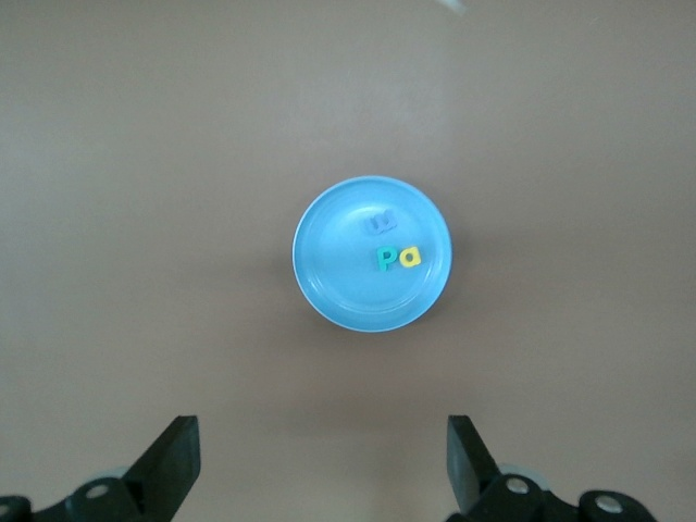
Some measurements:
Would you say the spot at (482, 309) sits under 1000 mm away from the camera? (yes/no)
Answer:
Yes
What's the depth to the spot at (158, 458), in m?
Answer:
0.120 m
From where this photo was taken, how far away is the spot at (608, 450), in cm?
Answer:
59.1 cm
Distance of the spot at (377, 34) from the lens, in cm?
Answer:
49.0 cm
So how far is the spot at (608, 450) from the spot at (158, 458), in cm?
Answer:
66.4 cm
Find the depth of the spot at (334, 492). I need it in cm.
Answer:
62.7 cm
